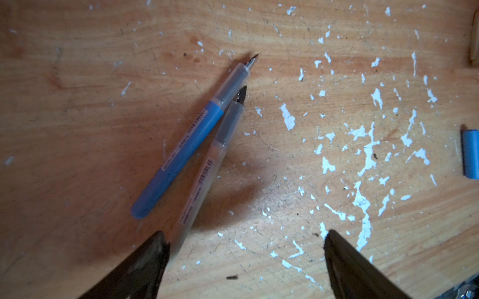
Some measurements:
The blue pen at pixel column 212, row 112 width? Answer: about 0.4 in
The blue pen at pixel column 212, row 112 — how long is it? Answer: about 4.6 in
